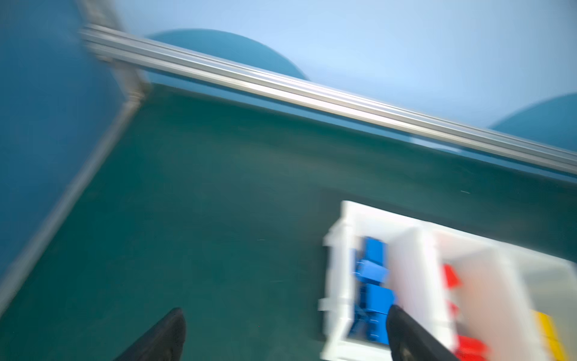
Q1. Is it the surface at (268, 186) or the surface at (318, 319) that's farther from the camera?
A1. surface at (268, 186)

Q2. Which sits further from the lens, the surface at (435, 70) or the surface at (206, 293)?
A2. surface at (435, 70)

Q3. The surface at (298, 110) — depth (m)? A rough figure will do. Digits only.
A3. 0.45

Q4. What is the distance between the surface at (415, 91) and the surface at (435, 70), measured point to point (m)? A rough figure will do. Digits only.
A4. 0.04

Q5. camera to the surface at (369, 201) distance pls
I need it in m. A rough figure will do. Digits only.
A5. 0.38

Q6. Estimate how far from the lens the surface at (415, 91) is. I need it in m. A rough figure will do. Digits only.
A6. 0.40

